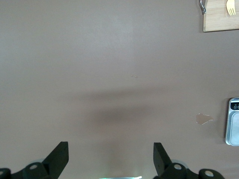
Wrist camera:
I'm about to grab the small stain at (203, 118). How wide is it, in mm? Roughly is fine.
40 mm
